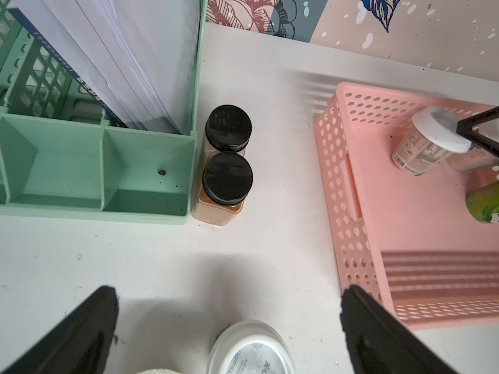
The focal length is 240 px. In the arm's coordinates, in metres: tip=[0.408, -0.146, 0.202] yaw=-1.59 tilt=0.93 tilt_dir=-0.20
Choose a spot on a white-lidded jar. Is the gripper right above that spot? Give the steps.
White-lidded jar: at (250, 354)
Where the gripper would land: (190, 285)
Offset right in the picture: about 0.044 m
Offset up in the picture: about -0.045 m
Picture right, in the arm's axes = (cos(yaw), sin(yaw)) = (cos(-1.59), sin(-1.59)) = (-0.019, -1.000)
Picture up, in the arm's axes = (-sin(yaw), cos(yaw)) = (1.000, -0.019)
Move = offset right * picture right + offset up * picture up = 0.044 * (-0.019, -1.000) + (-0.045) * (1.000, -0.019) = (-0.046, -0.043) m
Target = tip + move = (0.408, -0.146) + (-0.046, -0.043) = (0.362, -0.189) m
Length of the move = sqrt((-0.046)^2 + (-0.043)^2) = 0.063 m
Lined up (within 0.02 m)? 0.063 >= 0.02, so no
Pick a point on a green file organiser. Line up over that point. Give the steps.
Green file organiser: at (38, 170)
Where the gripper would land: (190, 285)
Offset right in the picture: about -0.162 m
Offset up in the picture: about 0.101 m
Picture right, in the arm's axes = (cos(yaw), sin(yaw)) = (cos(-1.59), sin(-1.59)) = (-0.019, -1.000)
Picture up, in the arm's axes = (-sin(yaw), cos(yaw)) = (1.000, -0.019)
Move = offset right * picture right + offset up * picture up = -0.162 * (-0.019, -1.000) + 0.101 * (1.000, -0.019) = (0.104, 0.160) m
Target = tip + move = (0.408, -0.146) + (0.104, 0.160) = (0.512, 0.014) m
Length of the move = sqrt(0.104^2 + 0.160^2) = 0.191 m
Lined up before moving (within 0.02 m)? 0.191 >= 0.02, so no
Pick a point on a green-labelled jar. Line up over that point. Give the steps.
Green-labelled jar: at (495, 203)
Where the gripper would land: (190, 285)
Offset right in the picture: about 0.417 m
Offset up in the picture: about 0.092 m
Picture right, in the arm's axes = (cos(yaw), sin(yaw)) = (cos(-1.59), sin(-1.59)) = (-0.019, -1.000)
Picture up, in the arm's axes = (-sin(yaw), cos(yaw)) = (1.000, -0.019)
Move = offset right * picture right + offset up * picture up = 0.417 * (-0.019, -1.000) + 0.092 * (1.000, -0.019) = (0.084, -0.419) m
Target = tip + move = (0.408, -0.146) + (0.084, -0.419) = (0.492, -0.565) m
Length of the move = sqrt(0.084^2 + (-0.419)^2) = 0.427 m
Lined up before moving (within 0.02 m)? 0.427 >= 0.02, so no
